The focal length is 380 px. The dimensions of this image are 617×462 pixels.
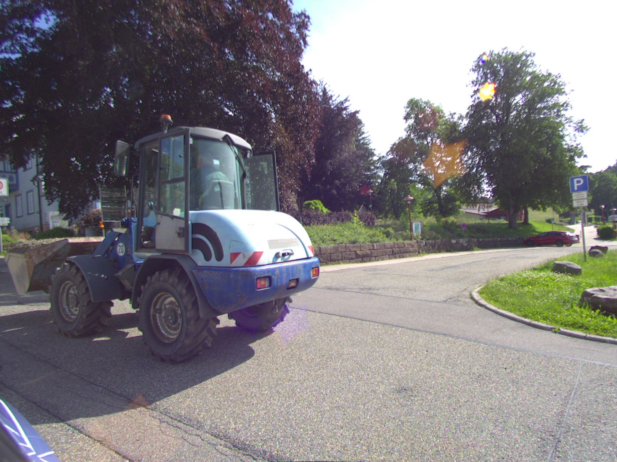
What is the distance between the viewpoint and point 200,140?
13.3 ft

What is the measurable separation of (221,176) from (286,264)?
1443 millimetres

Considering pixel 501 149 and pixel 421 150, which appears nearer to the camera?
pixel 501 149

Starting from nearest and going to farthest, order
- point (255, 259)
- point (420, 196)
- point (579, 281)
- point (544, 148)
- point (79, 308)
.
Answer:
1. point (255, 259)
2. point (79, 308)
3. point (579, 281)
4. point (544, 148)
5. point (420, 196)

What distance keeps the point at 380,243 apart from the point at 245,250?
16.2 metres

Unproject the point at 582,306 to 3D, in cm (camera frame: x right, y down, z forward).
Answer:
(438, 118, 604)

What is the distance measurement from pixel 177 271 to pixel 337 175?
5829 centimetres

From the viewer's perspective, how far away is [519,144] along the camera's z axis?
1408 inches

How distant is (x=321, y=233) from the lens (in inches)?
187

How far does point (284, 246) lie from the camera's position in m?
4.01

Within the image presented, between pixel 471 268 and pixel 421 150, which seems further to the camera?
pixel 421 150

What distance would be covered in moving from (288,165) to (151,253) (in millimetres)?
2077

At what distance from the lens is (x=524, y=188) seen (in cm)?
4001

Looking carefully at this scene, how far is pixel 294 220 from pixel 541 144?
42.9 meters

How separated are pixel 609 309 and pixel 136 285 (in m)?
7.16

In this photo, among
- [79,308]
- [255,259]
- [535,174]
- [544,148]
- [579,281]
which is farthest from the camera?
[535,174]

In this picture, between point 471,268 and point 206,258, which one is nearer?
point 206,258

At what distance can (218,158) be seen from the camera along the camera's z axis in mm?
4823

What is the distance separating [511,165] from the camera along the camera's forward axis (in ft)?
125

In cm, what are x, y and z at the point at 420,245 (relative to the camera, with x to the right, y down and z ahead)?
(734, 94, 2506)

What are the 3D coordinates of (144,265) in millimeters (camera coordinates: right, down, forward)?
(-2238, 459, 5310)

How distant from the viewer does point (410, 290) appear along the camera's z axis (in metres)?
8.60

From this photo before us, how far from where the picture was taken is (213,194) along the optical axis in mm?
4524
